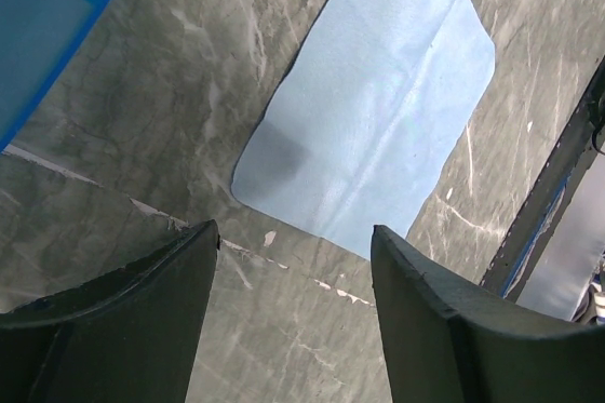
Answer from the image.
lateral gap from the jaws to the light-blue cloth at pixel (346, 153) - Right: 0.022 metres.
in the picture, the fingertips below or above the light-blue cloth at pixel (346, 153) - Below.
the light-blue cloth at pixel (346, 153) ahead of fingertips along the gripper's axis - 0.048 metres.
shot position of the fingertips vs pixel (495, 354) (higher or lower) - Higher.
